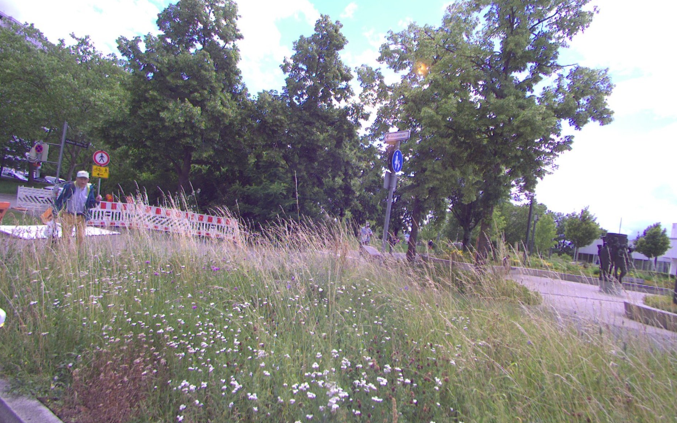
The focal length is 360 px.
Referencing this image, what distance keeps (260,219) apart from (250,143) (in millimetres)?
3581

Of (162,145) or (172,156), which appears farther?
(172,156)

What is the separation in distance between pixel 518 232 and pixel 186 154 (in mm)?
68328

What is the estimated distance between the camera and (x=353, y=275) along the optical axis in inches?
203

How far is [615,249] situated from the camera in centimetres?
2023

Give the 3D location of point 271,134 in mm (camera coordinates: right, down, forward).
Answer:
(-3401, -3701, 17989)

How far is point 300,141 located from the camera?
21051mm

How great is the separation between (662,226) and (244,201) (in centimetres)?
3636

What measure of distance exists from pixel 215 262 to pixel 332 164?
540 inches

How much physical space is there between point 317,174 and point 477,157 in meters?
9.08

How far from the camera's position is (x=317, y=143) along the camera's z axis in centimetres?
1805

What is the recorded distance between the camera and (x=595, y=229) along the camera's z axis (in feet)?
101

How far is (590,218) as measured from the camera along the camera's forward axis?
31288 mm

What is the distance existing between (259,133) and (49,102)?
23.2m

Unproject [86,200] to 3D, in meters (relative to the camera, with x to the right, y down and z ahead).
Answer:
(-4.94, -0.20, 7.01)

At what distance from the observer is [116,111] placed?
15.7 m

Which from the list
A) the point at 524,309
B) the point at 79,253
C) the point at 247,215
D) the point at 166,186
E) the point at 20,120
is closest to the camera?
the point at 524,309

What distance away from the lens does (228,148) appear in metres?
17.1

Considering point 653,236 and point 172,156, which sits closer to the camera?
point 172,156

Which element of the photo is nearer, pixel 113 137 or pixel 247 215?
pixel 113 137

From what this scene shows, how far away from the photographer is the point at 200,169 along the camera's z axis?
63.6ft

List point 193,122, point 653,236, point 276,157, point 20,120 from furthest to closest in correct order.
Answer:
point 653,236
point 20,120
point 276,157
point 193,122

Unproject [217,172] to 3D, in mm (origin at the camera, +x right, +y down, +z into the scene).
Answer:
(-6696, -2084, 19750)
